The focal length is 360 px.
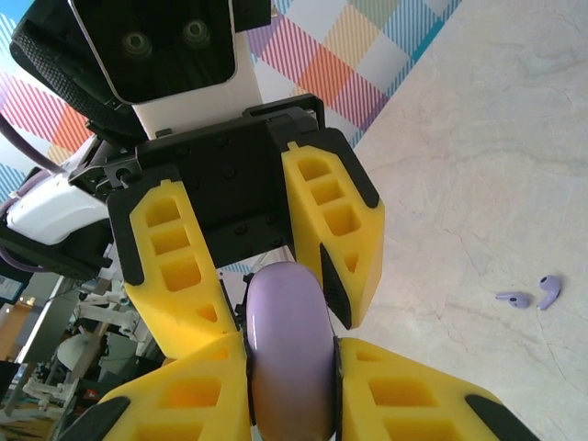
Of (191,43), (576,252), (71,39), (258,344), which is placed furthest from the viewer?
(576,252)

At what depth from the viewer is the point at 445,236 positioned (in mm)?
457

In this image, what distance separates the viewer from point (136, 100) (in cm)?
11.9

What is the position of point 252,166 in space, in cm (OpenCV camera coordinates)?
(-1.6, -2.3, 15.0)

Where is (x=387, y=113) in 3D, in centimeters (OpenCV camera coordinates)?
(19.0, -21.0, 70.0)

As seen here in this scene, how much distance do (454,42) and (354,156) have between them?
61.7cm

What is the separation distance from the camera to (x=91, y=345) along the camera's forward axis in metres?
3.05

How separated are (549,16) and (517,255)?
334mm

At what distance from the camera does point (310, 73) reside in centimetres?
72.2

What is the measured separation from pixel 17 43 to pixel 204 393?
0.710ft

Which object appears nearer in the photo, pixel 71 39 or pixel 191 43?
pixel 191 43

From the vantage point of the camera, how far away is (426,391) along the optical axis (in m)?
0.07

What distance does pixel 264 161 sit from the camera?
0.493ft

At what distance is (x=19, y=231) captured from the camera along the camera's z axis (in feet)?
1.26

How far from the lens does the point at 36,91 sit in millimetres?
647

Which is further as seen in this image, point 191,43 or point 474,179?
point 474,179

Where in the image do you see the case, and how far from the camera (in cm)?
(288, 358), 7.6 cm

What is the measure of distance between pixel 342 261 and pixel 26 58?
20.7 cm
